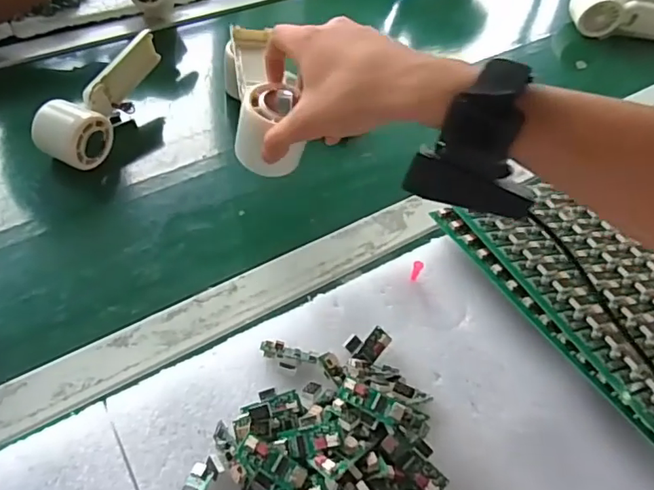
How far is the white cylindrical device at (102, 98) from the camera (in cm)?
53.7
